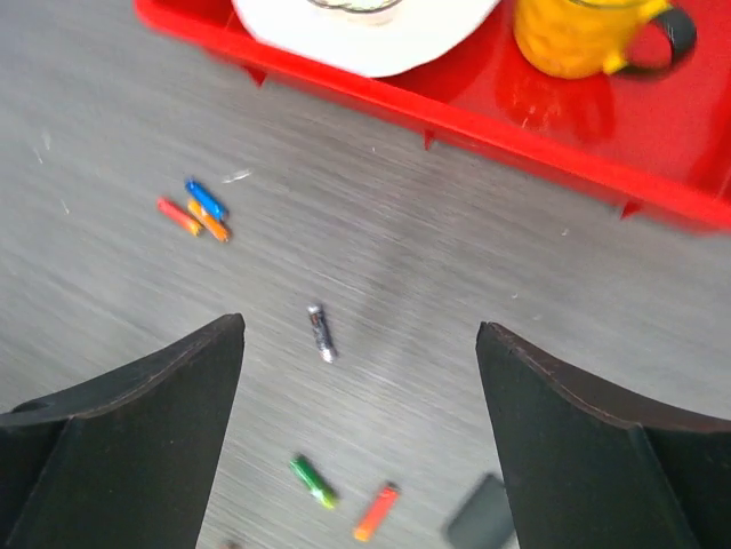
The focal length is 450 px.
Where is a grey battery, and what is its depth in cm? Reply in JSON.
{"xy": [323, 340], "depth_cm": 33.0}
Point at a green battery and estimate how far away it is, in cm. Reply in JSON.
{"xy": [321, 491], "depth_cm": 32.0}
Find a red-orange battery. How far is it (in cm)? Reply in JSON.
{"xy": [166, 206], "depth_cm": 36.0}
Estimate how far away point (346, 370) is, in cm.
33.4
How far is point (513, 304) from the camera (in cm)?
31.8
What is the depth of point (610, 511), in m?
0.070
